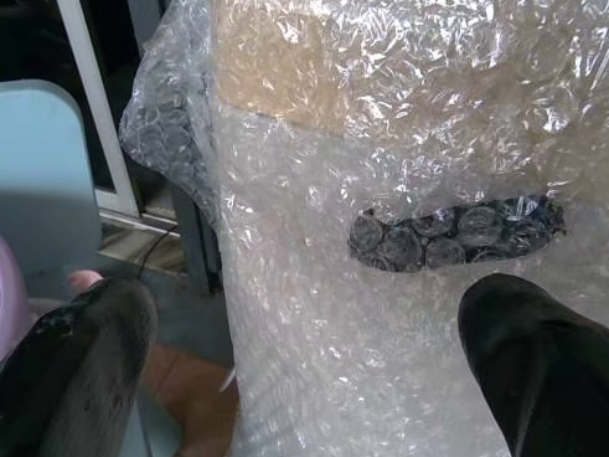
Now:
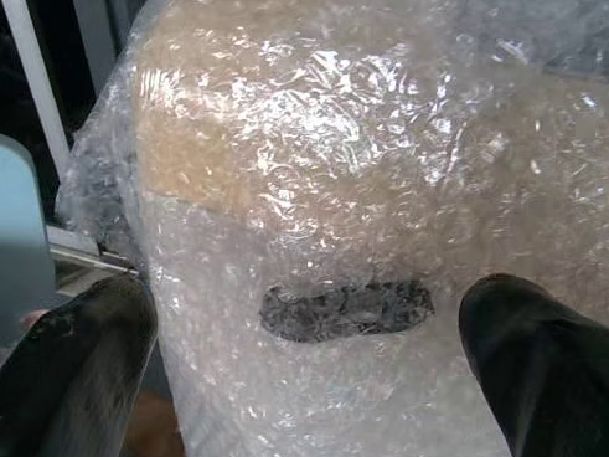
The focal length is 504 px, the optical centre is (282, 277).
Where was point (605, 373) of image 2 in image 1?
on the gripper
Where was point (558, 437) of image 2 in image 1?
on the gripper
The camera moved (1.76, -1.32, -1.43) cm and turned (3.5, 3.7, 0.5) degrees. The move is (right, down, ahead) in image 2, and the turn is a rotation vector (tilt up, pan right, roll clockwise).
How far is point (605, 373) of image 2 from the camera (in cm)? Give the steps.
Match in image 1: it moves with the camera, so can't triangulate
Estimated depth ≈ 6.5 cm
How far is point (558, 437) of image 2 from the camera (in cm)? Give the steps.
Match in image 1: it moves with the camera, so can't triangulate
Estimated depth ≈ 7.1 cm
